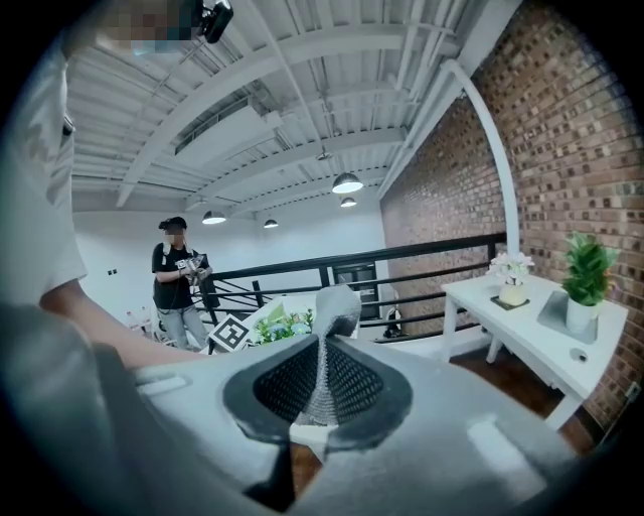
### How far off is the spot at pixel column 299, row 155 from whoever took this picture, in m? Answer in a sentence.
Its depth is about 2.44 m.

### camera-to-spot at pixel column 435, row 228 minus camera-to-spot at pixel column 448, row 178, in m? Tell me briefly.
0.57 m farther.

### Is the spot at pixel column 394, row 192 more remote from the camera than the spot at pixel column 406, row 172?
yes

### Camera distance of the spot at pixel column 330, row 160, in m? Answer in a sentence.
I'd estimate 3.19 m.

